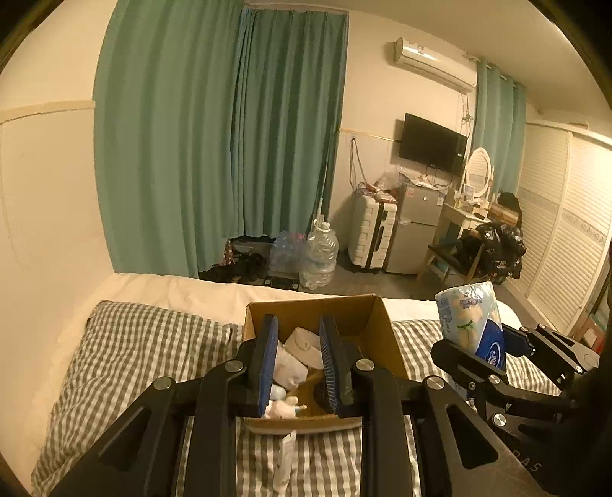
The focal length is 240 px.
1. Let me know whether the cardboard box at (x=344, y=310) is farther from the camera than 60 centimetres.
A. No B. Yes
A. No
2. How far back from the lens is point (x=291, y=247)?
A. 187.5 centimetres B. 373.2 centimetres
A. 187.5 centimetres
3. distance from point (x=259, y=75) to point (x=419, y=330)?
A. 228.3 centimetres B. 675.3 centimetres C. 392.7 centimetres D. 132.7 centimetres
A. 228.3 centimetres
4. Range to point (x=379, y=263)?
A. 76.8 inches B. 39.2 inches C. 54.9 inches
A. 76.8 inches
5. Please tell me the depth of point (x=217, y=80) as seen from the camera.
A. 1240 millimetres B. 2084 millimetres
A. 1240 millimetres
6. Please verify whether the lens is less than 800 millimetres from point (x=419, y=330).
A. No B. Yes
B. Yes
